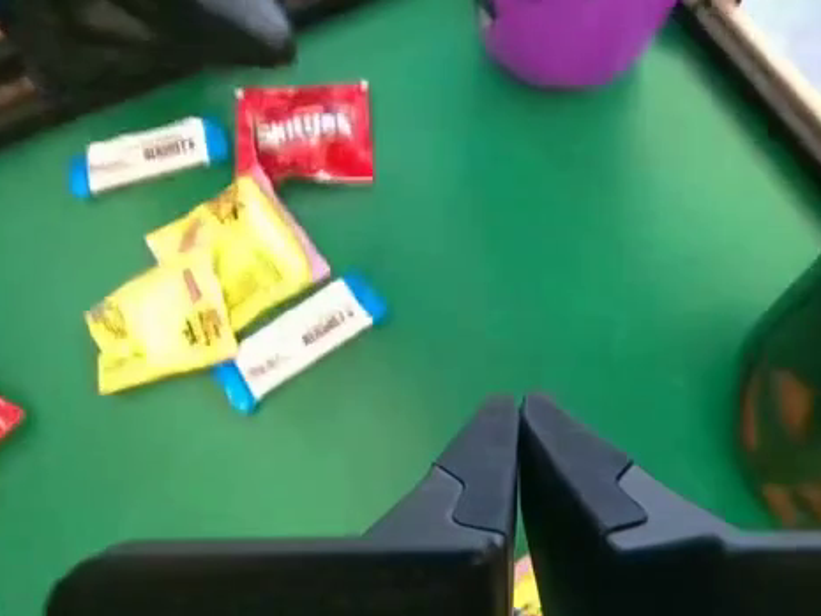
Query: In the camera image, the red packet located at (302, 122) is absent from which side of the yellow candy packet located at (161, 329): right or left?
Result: Left.
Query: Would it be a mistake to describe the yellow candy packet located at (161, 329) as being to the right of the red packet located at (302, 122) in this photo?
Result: Yes.
